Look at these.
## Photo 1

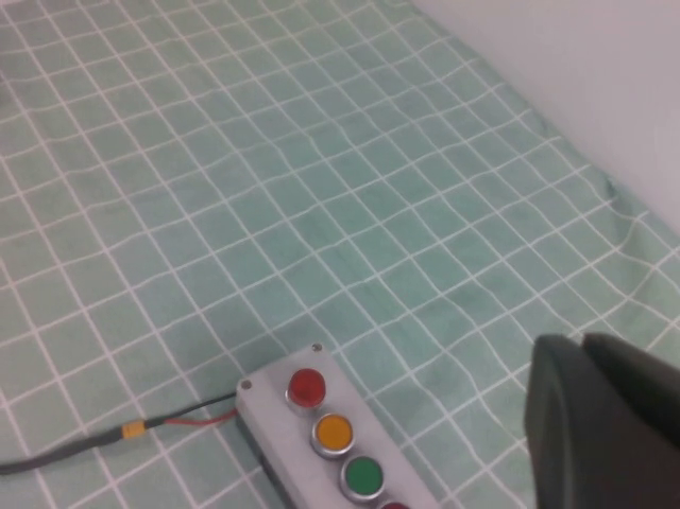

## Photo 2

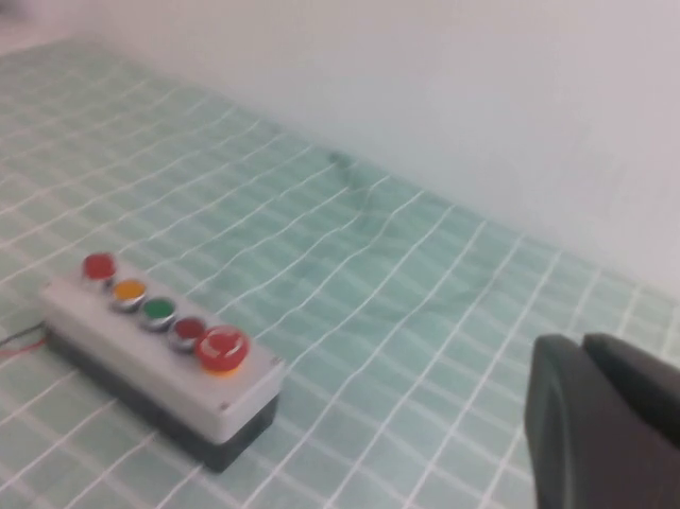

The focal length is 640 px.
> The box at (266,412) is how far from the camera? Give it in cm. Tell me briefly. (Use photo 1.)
It's about 43.5 cm away.
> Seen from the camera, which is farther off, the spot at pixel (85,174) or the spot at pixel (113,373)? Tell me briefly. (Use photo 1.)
It's the spot at pixel (85,174).
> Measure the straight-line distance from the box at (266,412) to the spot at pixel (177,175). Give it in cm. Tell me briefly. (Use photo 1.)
29.7 cm
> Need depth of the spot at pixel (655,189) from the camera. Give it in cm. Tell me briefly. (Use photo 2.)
68.3 cm.
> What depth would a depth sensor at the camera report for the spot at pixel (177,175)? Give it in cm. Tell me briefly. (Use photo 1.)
63.8 cm.
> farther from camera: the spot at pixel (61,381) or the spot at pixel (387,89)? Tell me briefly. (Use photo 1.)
The more distant is the spot at pixel (387,89).
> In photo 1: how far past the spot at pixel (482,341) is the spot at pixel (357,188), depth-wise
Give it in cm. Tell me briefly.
The gap is 9.3 cm.
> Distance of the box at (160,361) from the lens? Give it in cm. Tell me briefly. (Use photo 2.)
Roughly 46.8 cm from the viewpoint.
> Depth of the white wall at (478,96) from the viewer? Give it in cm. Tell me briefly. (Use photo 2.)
Its depth is about 74.8 cm.
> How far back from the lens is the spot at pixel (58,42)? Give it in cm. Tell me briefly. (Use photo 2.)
About 111.5 cm from the camera.
